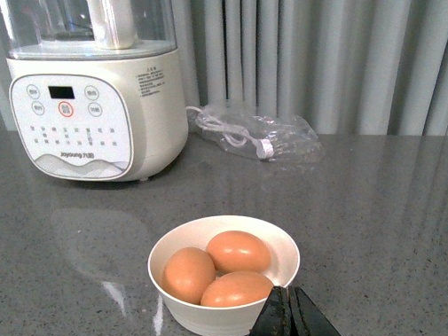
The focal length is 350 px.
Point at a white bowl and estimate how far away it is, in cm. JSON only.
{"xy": [216, 323], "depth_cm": 24.5}
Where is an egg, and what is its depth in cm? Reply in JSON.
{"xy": [237, 288], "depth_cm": 25.5}
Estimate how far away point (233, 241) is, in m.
0.31
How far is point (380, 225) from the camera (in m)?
0.41
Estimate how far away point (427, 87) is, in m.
0.65
